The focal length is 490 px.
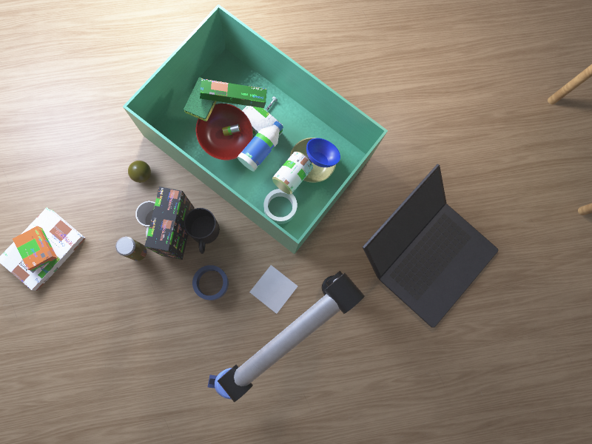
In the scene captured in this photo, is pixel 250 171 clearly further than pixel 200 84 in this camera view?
Yes

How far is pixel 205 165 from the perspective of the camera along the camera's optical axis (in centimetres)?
151.0

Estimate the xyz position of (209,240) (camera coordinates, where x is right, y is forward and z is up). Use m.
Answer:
(-0.256, 1.430, -0.056)

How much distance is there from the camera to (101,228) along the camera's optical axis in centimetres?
146.0

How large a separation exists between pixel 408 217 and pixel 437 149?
31.1 centimetres

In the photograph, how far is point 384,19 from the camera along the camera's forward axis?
1640 mm

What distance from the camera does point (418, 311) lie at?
4.756 feet

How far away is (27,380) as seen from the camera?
4.491 ft

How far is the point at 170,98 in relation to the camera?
4.897ft

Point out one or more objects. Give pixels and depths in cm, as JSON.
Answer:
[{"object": "bowl", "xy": [323, 152], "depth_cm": 146.2}, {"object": "box", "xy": [169, 223], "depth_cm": 126.6}, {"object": "mug", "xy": [201, 226], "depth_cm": 147.2}]

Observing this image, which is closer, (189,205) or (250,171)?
(189,205)

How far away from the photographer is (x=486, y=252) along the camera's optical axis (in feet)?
4.90

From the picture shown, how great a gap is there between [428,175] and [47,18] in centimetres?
131.1

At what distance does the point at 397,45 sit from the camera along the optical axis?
1.62 metres

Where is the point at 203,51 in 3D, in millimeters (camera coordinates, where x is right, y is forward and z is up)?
(-280, 1473, 518)

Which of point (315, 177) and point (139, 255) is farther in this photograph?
point (315, 177)

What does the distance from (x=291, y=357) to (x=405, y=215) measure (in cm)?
52.7

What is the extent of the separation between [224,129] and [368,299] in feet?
2.19
